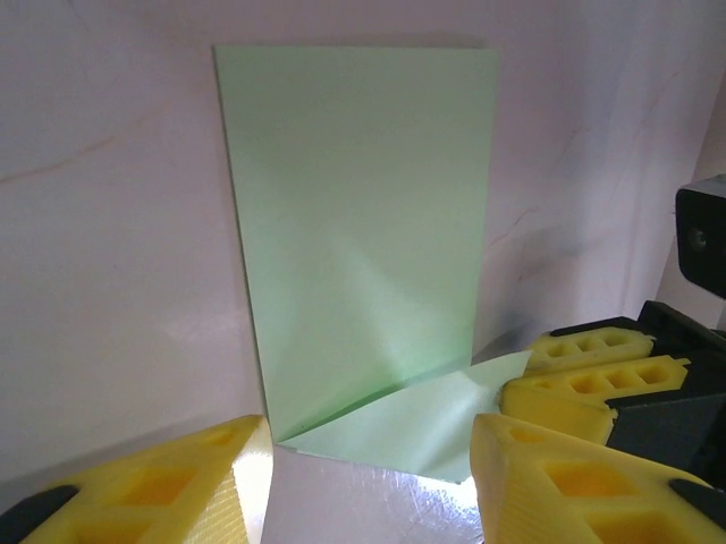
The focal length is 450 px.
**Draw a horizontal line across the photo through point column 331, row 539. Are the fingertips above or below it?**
Above.

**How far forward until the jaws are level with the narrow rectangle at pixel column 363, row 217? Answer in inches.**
2.0 in.

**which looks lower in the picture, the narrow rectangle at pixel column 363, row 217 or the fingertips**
The fingertips.

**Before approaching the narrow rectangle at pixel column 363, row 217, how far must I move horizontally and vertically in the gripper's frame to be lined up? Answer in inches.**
Left by 0.1 in, then up by 1.2 in.

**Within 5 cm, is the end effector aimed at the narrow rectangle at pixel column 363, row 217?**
Yes.

